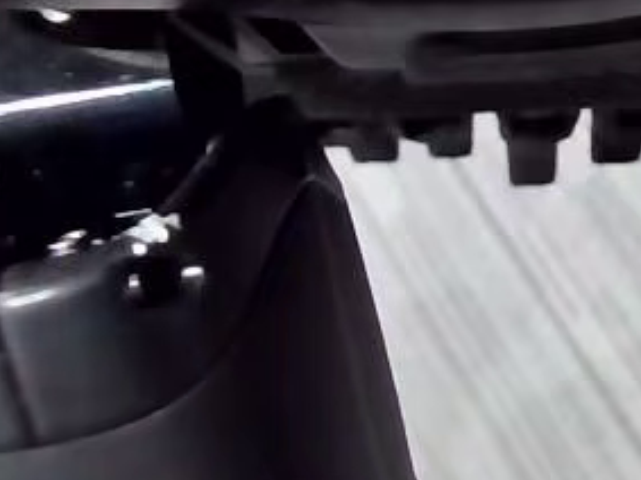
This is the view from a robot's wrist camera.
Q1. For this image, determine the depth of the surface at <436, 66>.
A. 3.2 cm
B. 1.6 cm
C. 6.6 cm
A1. C.

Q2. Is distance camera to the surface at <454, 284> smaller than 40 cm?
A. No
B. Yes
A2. A.

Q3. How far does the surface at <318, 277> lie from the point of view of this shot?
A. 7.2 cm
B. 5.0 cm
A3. A.

